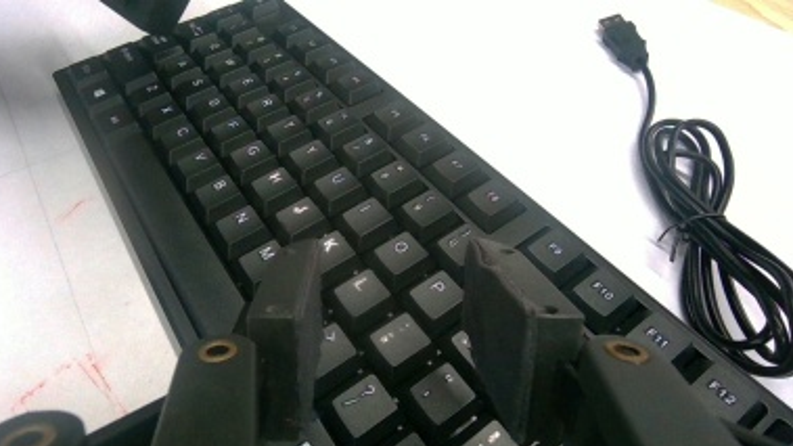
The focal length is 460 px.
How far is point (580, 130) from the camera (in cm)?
21.4
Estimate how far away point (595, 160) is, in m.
0.202
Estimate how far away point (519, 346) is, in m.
0.072
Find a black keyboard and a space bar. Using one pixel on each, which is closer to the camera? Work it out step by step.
Black keyboard: pixel (262, 149), depth ≈ 18.0 cm
Space bar: pixel (208, 292), depth ≈ 14.6 cm
Depths: 14.6 < 18.0
Answer: space bar
